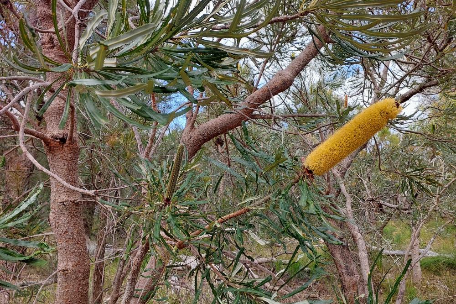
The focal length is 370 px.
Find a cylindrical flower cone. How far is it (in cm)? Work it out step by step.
Position in the image: (351, 136)
Edge pixels: (307, 169), (395, 102)
Span in pixels = sqrt((395 - 307)^2 + (169 - 102)^2) = 111 px
Physical span ≈ 22.0 cm
Depth = focal length * physical span / span in pixels = 370 * 22.0 / 111 = 73.3 cm
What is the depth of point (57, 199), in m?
1.019
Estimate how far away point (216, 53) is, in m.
0.701
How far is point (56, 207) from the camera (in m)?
1.017
